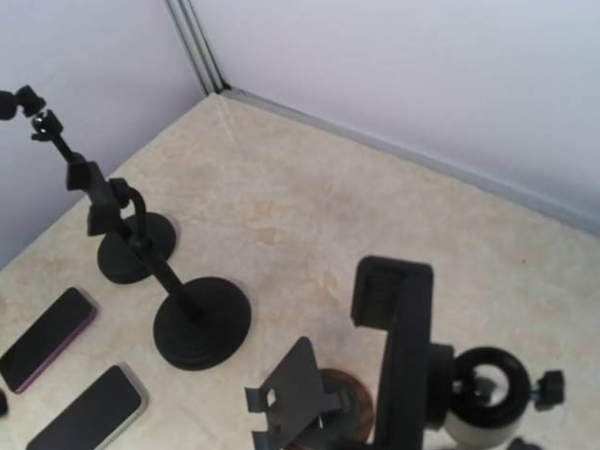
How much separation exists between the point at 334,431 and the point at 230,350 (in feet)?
0.472

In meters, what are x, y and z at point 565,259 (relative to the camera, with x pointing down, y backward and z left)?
(0.036, -0.470, -0.278)

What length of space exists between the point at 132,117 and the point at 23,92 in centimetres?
36.9

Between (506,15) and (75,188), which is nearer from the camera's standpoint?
(75,188)

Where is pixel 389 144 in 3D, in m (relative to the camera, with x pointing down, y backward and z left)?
(-0.112, -0.669, -0.126)

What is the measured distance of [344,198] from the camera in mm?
602

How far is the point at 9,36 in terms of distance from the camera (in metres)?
0.603

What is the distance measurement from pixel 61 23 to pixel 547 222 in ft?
2.358

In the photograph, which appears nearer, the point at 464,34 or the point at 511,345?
the point at 511,345

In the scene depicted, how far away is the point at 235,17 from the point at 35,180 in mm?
412

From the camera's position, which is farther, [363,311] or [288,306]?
[288,306]

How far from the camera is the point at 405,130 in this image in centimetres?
64.1

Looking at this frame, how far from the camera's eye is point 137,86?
2.610 feet

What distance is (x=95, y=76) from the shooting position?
0.731m

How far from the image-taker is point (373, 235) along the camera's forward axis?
55.4 centimetres

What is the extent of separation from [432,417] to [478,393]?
16 millimetres

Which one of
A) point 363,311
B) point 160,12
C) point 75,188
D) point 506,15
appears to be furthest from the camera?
point 160,12

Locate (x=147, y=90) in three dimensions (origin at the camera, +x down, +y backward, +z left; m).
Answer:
(-0.237, -0.815, 0.268)

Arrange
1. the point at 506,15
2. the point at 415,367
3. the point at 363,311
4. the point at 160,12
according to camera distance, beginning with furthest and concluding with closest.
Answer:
the point at 160,12
the point at 506,15
the point at 363,311
the point at 415,367

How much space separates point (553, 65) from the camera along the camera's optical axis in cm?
42.4

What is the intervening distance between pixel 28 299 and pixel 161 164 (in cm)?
28.7

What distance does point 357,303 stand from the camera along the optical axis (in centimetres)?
16.6

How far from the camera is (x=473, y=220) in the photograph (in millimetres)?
532
